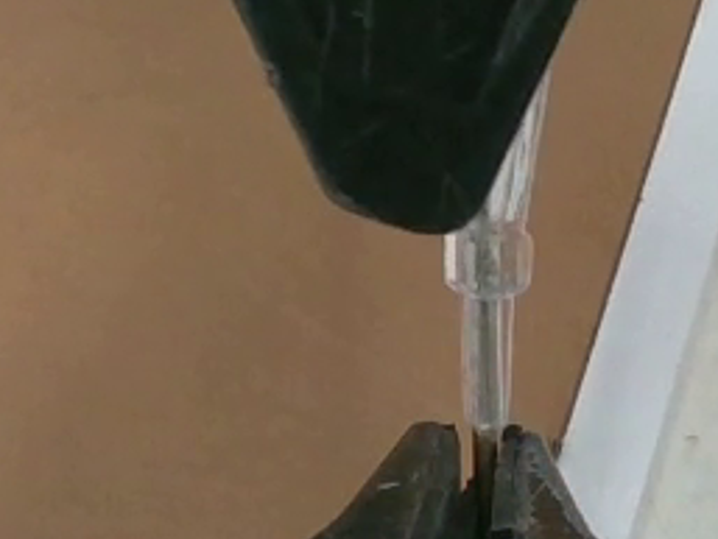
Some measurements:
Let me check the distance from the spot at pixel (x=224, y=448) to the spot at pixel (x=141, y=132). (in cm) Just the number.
6.9

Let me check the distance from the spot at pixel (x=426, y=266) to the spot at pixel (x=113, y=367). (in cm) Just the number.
6.5

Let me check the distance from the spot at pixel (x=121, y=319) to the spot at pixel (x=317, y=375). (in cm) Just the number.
4.1

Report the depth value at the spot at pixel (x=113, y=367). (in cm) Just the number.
24.7

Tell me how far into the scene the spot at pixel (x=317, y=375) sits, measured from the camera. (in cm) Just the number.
24.2

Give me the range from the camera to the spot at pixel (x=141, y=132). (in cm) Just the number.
26.1

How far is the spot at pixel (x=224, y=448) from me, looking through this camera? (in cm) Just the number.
23.9

